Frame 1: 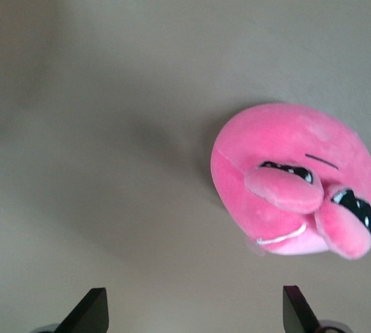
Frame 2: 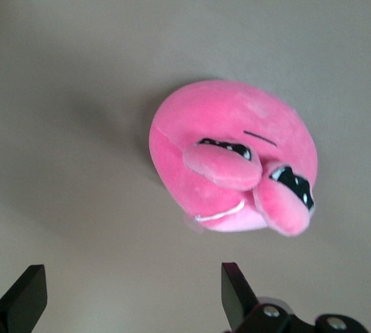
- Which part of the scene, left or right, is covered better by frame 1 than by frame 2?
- Left.
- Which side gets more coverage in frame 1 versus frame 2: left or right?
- Left.
